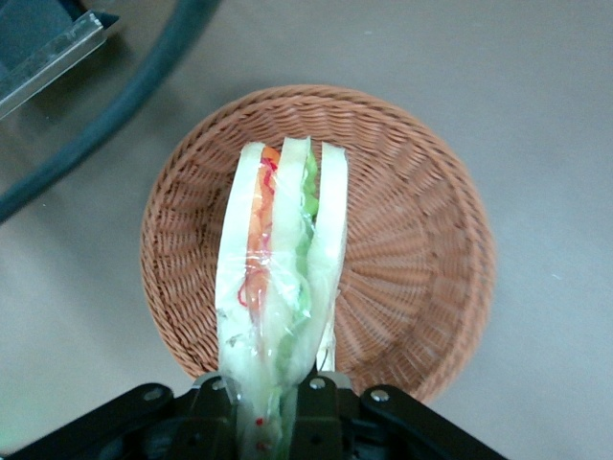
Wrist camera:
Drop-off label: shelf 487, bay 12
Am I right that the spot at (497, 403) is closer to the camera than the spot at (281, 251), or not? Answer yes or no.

No.

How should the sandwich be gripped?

Hold it gently by its wrapped sides so the soft bread isn't crushed.

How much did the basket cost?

Can't tell from the photo.

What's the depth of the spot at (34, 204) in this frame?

About 40.7 cm.

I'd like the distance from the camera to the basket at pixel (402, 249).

About 32.3 cm.

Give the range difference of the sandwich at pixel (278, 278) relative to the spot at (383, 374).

About -19.6 cm.

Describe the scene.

A black gripper holds a sandwich in clear wrapping over a round, brown woven basket. The basket sits on a plain grey surface. A dark bluish cable or tube curves across the upper left, near part of a dark object with a pale edge.

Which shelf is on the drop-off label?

Shelf 487

